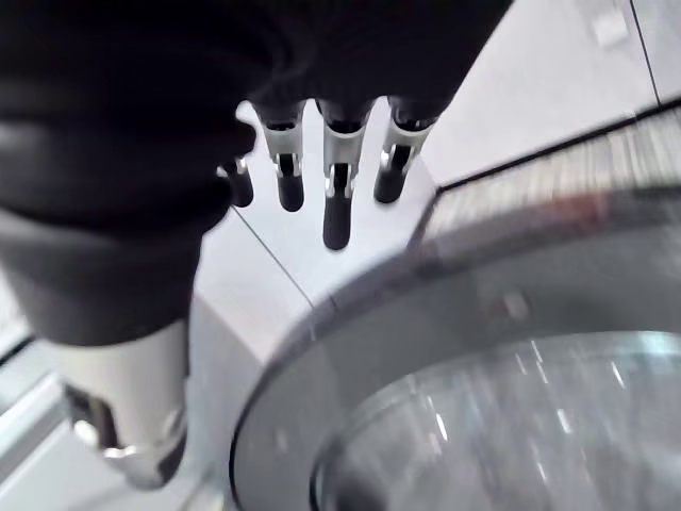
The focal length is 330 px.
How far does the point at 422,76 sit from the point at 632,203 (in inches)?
3.26

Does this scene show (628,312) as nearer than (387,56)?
No

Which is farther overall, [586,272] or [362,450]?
[362,450]

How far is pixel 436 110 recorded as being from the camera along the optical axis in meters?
0.10

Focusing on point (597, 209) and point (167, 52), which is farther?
point (597, 209)

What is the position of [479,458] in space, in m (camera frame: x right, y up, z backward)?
(0.075, -0.095, -0.173)

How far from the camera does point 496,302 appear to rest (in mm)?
126

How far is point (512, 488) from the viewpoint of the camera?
17.6 centimetres

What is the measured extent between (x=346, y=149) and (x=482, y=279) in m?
0.08

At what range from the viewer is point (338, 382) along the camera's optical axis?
14.7 centimetres

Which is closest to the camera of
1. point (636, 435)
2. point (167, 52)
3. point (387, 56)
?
point (167, 52)

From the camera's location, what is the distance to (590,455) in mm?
163

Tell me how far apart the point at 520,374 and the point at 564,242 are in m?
0.07

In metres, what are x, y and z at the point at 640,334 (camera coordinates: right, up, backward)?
(0.123, -0.024, -0.133)

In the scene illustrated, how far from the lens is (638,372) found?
142 millimetres

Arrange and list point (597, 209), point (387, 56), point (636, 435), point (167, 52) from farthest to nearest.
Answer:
point (636, 435)
point (597, 209)
point (387, 56)
point (167, 52)

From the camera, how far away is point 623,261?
11.4 centimetres

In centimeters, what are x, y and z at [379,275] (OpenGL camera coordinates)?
(1.8, 0.0, -13.2)

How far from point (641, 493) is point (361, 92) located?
0.721 feet

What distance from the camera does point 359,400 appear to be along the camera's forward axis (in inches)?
5.99

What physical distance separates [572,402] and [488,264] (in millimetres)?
89

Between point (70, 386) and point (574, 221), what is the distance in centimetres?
14.7

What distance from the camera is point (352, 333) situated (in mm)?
133
